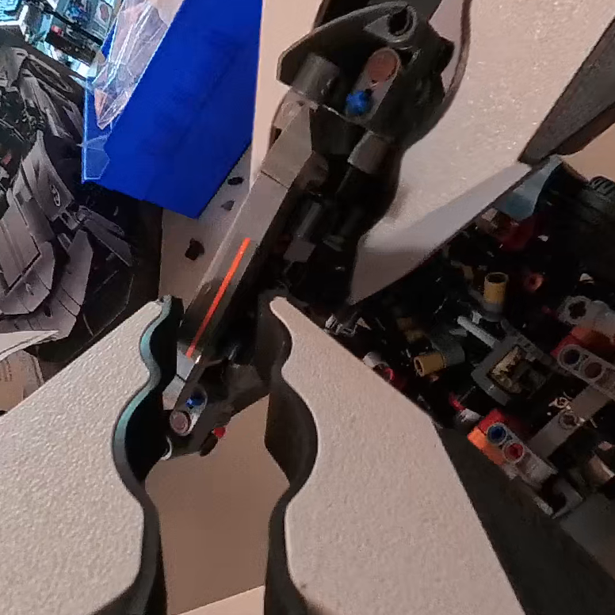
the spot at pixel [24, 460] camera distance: 8.2 centimetres
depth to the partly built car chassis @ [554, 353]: 19.8 centimetres
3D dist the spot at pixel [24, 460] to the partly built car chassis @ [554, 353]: 16.0 centimetres
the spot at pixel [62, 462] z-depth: 8.2 centimetres
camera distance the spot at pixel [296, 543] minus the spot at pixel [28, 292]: -40.0 centimetres
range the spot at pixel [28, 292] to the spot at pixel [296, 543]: 45.8 centimetres
